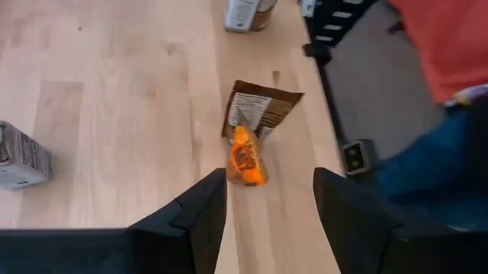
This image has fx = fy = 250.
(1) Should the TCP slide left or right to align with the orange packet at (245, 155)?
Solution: left
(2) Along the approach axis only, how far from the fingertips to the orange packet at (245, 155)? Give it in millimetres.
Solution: roughly 171 mm
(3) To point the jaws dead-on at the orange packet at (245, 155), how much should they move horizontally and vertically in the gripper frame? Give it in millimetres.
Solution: left 11 mm, then down 62 mm
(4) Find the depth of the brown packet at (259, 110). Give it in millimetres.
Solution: roughly 287 mm
